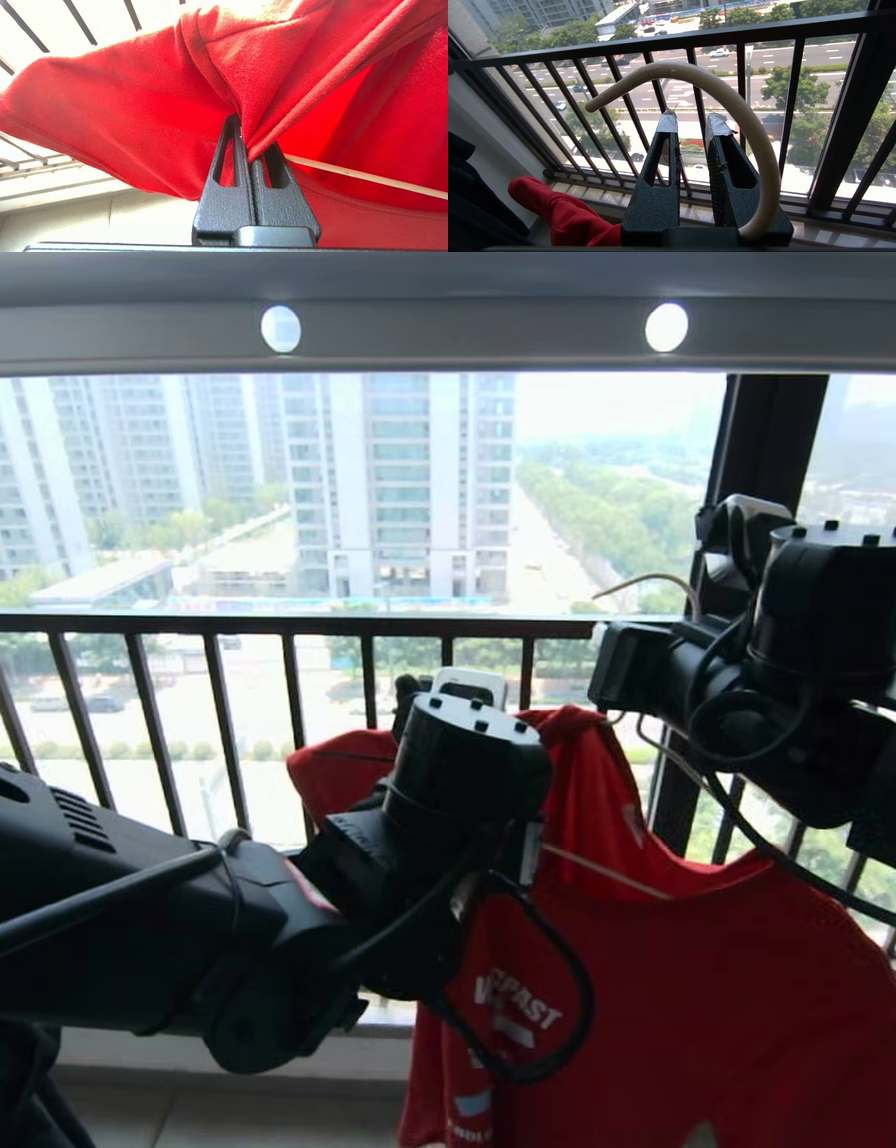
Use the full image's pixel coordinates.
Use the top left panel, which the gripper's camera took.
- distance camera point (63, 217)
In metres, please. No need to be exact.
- about 1.3 metres
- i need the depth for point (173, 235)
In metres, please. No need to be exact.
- about 1.2 metres
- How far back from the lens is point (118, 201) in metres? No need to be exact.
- about 1.3 metres
